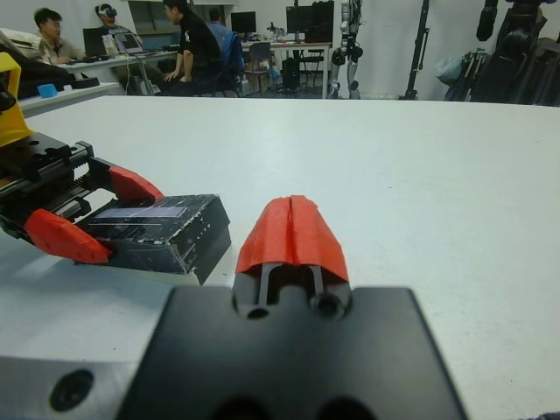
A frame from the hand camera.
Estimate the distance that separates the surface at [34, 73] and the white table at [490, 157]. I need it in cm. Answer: Approximately 137.5 cm.
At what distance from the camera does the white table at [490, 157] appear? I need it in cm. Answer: Roughly 31.0 cm from the viewpoint.
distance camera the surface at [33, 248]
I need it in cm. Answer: The camera is 20.7 cm from the surface at [33, 248].
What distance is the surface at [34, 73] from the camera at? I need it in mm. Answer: 900 mm or so.
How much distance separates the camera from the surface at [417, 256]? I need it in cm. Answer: I'd estimate 18.0 cm.
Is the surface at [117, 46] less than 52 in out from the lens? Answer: no
